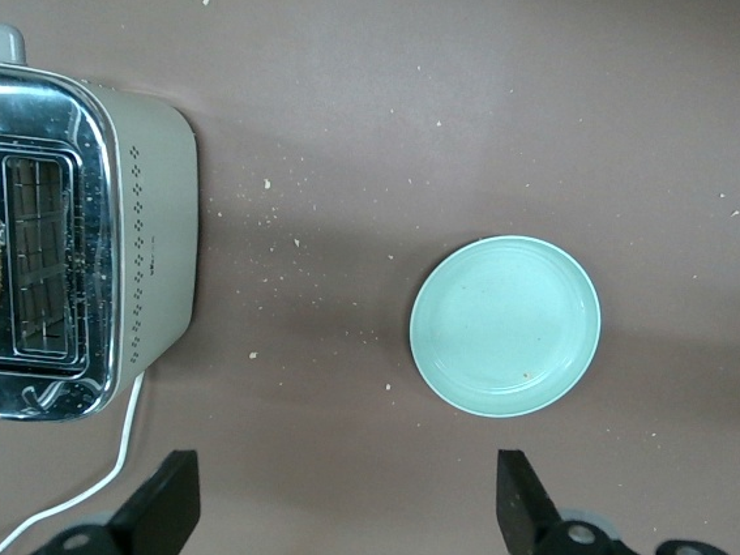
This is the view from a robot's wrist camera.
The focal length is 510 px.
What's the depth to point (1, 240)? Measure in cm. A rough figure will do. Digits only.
34
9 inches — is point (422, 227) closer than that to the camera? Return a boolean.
false
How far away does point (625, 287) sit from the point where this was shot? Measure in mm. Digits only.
533
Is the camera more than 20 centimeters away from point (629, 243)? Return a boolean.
true
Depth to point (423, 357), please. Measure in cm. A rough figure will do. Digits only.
54
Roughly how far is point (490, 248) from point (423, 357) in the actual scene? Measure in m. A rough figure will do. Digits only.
0.13
